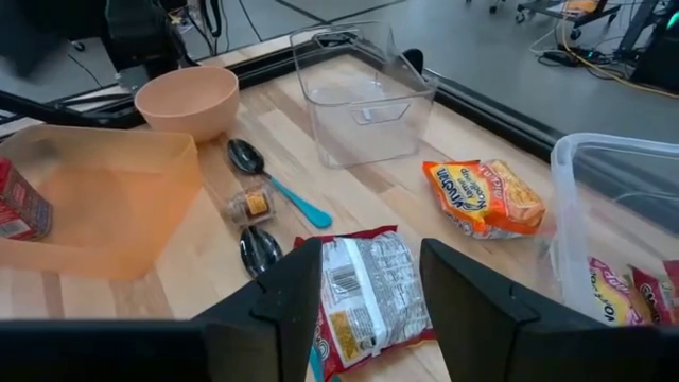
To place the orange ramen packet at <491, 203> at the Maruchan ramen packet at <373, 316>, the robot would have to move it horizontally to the left in the image.
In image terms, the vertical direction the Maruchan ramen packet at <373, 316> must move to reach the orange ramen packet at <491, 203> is up.
